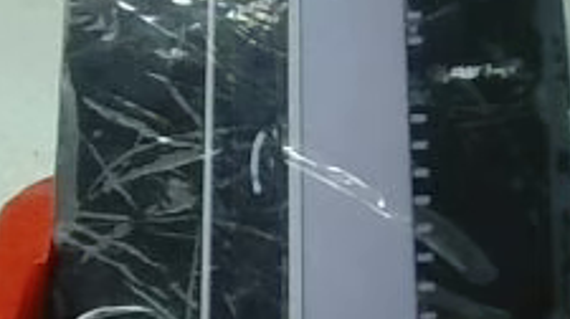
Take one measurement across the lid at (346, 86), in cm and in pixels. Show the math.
Physical span ≈ 6.6 cm
Edges: (61, 114), (563, 65)
Apparent span = √((563 - 61)² + (114 - 65)²) = 504 px
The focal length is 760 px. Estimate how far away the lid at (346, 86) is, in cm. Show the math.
Distance = focal length · physical span / apparent span = 760 · 6.6 / 504 = 10.0 cm
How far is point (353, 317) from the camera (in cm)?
9.2
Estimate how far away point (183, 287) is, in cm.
9.5
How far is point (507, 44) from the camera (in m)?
0.098
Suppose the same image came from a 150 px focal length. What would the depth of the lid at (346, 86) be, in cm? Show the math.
Distance = focal length · physical span / apparent span = 150 · 6.6 / 504 = 2.0 cm
